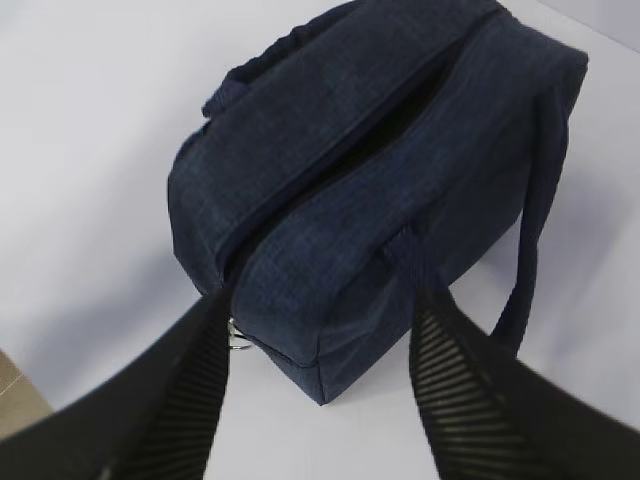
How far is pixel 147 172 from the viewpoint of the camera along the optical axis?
0.439m

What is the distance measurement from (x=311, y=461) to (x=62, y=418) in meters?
0.305

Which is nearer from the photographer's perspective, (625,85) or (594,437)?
(594,437)

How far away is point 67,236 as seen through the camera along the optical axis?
0.414 meters

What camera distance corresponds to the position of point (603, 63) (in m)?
0.478

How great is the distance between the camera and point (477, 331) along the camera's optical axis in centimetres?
9.6

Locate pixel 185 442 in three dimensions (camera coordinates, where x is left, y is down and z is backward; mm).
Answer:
(24, 39, -88)

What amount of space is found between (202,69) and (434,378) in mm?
451

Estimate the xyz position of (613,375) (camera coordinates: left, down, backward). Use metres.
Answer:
(-0.213, 0.112, -0.361)

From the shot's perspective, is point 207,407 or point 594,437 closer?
point 594,437

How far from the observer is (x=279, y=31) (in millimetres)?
506

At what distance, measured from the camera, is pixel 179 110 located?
1.534 ft

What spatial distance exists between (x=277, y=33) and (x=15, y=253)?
317 millimetres

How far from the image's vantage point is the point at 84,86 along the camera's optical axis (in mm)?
483

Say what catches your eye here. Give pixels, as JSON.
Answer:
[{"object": "lunch bag", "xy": [369, 171]}]

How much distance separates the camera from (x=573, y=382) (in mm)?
360

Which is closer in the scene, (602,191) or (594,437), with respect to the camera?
(594,437)

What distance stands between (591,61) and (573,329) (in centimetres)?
26.8
